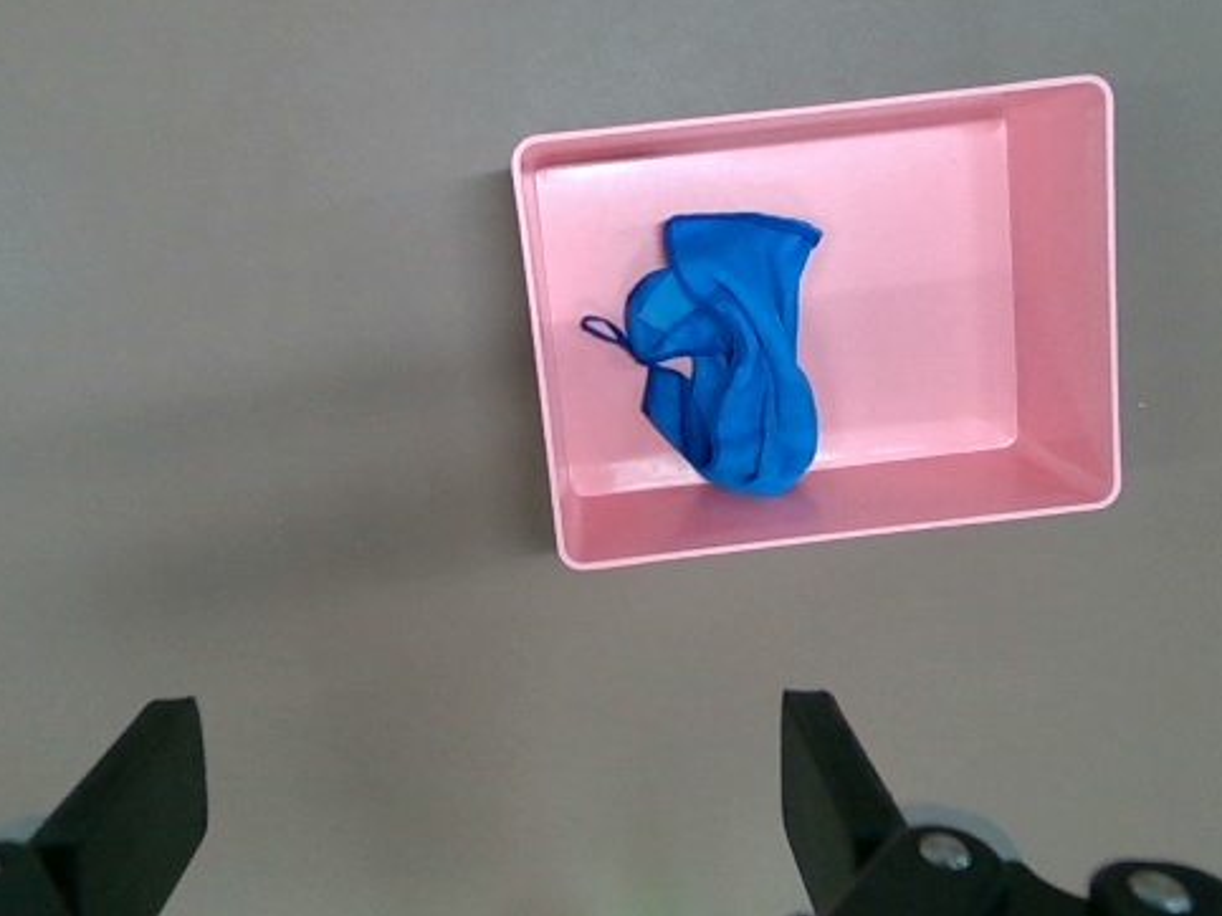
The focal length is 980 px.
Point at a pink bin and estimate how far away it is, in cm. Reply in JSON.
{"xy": [960, 350], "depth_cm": 63.6}
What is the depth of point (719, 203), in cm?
61.9
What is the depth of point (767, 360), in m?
0.60
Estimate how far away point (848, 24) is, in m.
0.60
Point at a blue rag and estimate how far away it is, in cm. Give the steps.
Location: (717, 312)
Edges: (699, 471), (702, 215)
Apparent size = sqrt((702 - 699)^2 + (471 - 215)^2) = 256 px
Real size: about 15.9 cm
Distance from the camera = focal length * real size / apparent size = 980 * 15.9 / 256 = 60.9 cm
